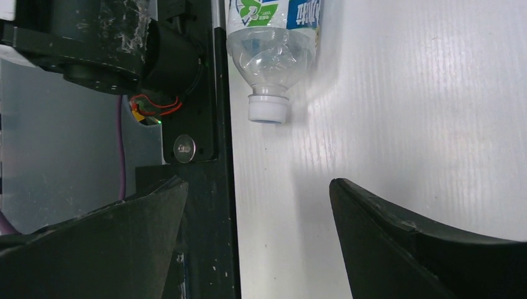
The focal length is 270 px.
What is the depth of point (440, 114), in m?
0.188
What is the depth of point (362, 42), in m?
0.214
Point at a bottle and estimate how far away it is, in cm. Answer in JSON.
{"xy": [273, 25], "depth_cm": 18.0}
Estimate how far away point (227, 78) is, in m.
0.276
